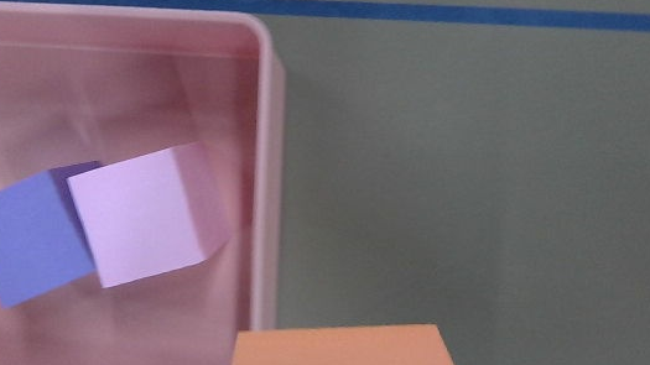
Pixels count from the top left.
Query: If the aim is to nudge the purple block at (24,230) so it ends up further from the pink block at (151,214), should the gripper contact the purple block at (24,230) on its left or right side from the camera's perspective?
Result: right
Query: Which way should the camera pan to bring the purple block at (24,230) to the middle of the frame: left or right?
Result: left
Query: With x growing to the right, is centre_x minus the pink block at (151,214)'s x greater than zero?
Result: yes
